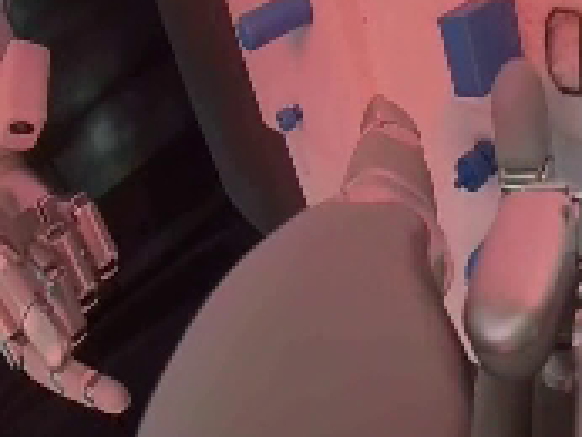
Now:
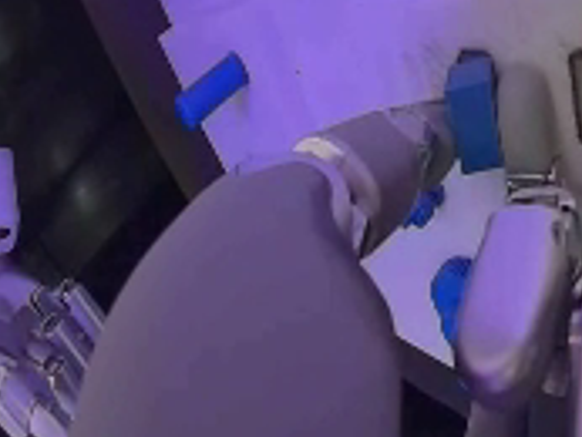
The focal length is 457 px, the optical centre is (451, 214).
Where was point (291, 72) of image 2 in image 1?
[357, 18]
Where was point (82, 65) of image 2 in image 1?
[119, 3]
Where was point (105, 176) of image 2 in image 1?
[124, 120]
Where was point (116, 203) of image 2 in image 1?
[132, 147]
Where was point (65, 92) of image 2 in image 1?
[99, 26]
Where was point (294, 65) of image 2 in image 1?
[362, 11]
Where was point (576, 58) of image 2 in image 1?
out of view
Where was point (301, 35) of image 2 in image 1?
out of view
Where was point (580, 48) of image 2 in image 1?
out of view
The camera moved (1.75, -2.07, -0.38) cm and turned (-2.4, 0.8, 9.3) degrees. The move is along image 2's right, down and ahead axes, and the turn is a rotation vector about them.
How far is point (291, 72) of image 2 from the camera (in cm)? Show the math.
In image 1: (357, 18)
Lens distortion: too large to triangulate
Depth by eye: about 21.1 cm
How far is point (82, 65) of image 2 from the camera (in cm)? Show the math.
In image 1: (119, 3)
Lens distortion: too large to triangulate
Depth by eye: about 87.6 cm
